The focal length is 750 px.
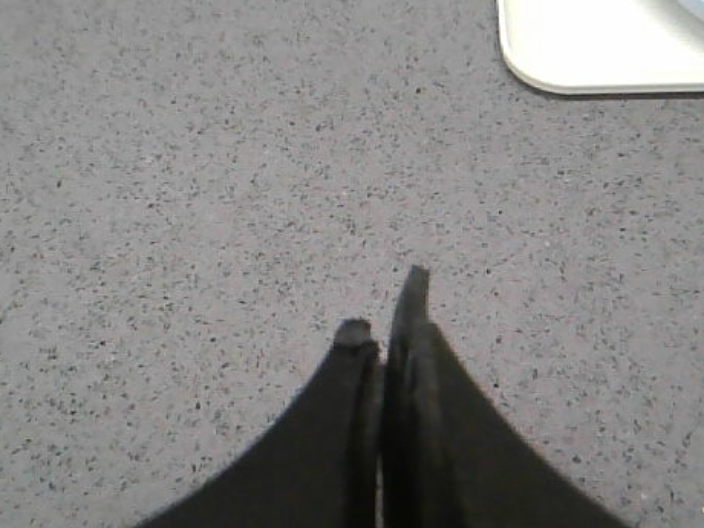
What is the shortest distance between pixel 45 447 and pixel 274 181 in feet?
0.490

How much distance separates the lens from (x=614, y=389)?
11.70 inches

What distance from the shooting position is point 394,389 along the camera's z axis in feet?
0.374

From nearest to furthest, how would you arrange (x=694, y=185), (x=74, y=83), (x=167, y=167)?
(x=694, y=185) < (x=167, y=167) < (x=74, y=83)

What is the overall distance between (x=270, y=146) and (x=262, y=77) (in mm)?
50

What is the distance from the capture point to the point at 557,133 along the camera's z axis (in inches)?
14.35

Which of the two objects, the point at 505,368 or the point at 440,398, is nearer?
the point at 440,398

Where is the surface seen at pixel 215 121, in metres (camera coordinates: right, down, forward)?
(-0.071, -0.074, 0.390)

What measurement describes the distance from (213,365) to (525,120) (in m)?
0.191

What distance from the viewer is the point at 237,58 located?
0.413 m

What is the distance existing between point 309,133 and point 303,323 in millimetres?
107

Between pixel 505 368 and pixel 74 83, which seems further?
pixel 74 83

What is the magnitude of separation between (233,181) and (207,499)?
0.307 m

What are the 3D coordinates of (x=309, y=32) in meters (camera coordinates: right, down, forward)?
(-0.024, -0.131, 0.419)

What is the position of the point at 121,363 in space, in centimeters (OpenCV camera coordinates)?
(-9.5, 4.1, 32.4)

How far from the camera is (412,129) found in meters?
0.376

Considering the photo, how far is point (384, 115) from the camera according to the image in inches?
15.06

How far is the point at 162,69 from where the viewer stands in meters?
0.413

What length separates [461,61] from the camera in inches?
15.65

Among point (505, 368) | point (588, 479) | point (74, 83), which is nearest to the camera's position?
point (588, 479)

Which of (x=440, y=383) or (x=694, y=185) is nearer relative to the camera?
(x=440, y=383)

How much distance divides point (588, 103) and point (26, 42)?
0.314 m

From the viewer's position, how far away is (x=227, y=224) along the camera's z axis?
356mm
